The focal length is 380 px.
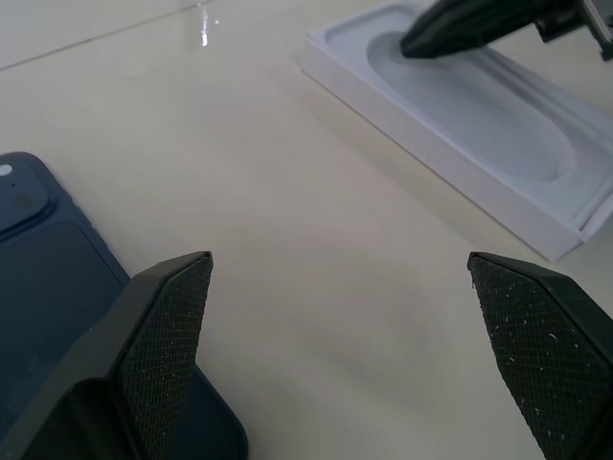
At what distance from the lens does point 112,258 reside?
0.469 ft

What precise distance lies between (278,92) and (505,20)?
13.0 cm

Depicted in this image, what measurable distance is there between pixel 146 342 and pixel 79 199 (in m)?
0.14

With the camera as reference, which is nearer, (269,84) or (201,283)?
(201,283)

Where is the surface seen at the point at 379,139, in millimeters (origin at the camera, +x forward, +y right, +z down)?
(214, 41, -52)

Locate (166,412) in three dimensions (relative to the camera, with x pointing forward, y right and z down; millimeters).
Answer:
(69, -26, 33)

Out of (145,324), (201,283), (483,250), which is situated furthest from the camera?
(483,250)

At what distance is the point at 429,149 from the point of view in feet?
0.65

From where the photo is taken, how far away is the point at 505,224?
0.620 ft

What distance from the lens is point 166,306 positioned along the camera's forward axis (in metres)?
0.07

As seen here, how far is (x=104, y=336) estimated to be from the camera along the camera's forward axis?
60 mm

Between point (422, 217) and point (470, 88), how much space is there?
10.6cm

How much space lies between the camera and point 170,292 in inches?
2.88

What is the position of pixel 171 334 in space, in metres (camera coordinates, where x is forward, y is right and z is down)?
(0.073, -0.026, 0.020)

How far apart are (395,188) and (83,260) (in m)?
0.14

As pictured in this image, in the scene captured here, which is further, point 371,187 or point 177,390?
point 371,187

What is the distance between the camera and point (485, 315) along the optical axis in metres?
0.09

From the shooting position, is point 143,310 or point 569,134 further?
point 569,134

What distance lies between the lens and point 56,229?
14.7 centimetres

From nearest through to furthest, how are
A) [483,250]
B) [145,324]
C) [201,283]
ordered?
1. [145,324]
2. [201,283]
3. [483,250]

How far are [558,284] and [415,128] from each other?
0.453 feet

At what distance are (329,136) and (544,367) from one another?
0.17 metres

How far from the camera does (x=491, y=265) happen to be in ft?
0.30
